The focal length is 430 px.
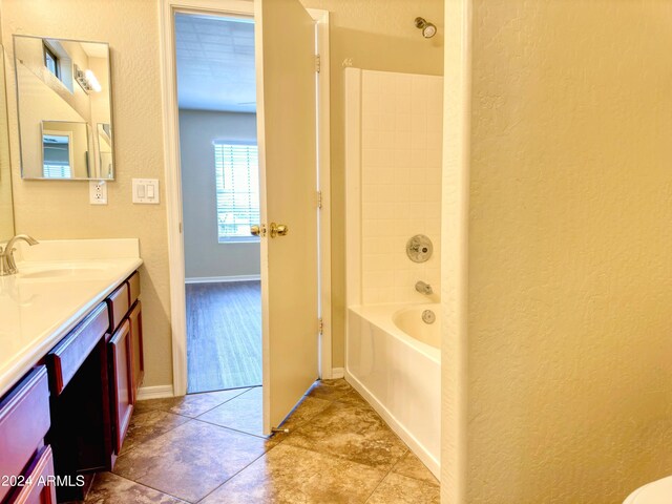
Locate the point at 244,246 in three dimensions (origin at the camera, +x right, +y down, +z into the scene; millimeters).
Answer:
(-1353, -85, 6309)

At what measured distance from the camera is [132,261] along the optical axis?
6.74 ft

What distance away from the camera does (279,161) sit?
1.90m

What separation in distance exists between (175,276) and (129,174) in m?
0.57

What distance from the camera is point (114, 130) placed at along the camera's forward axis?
2.14m

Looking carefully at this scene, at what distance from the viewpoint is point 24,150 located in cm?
202

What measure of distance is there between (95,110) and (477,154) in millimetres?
1987

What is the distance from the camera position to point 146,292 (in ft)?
7.38

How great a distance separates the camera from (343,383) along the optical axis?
98.8 inches

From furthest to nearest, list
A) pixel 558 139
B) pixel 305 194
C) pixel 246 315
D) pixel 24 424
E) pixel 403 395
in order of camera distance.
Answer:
pixel 246 315
pixel 305 194
pixel 403 395
pixel 558 139
pixel 24 424

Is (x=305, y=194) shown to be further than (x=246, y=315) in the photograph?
No

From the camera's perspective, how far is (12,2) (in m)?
1.96

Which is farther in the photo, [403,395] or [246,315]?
[246,315]

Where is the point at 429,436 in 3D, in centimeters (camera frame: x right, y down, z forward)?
(37, 72, 168)

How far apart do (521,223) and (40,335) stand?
3.16 ft

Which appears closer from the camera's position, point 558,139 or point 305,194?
point 558,139

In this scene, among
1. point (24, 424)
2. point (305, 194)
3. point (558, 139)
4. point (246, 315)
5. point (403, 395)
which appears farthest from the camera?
point (246, 315)

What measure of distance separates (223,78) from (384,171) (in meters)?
2.99

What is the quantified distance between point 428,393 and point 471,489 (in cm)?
79

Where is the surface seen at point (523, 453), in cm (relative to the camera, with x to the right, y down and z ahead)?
(41, 44, 94)

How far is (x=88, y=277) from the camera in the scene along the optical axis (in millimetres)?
1534

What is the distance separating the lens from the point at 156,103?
2.17 metres

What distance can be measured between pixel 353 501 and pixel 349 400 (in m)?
0.80
